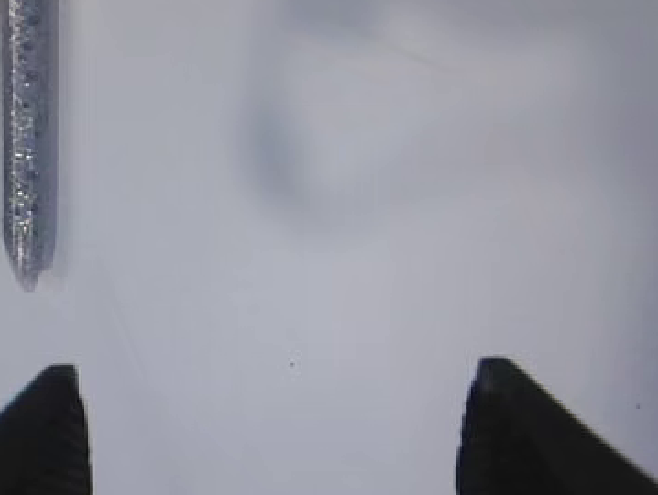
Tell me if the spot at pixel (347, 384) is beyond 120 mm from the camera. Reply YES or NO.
YES
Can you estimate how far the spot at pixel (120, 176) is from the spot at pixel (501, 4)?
124 mm
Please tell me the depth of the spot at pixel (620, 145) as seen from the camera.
261 mm
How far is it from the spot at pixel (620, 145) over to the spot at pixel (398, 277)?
74 mm
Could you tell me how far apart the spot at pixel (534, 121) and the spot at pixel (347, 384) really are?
98 mm
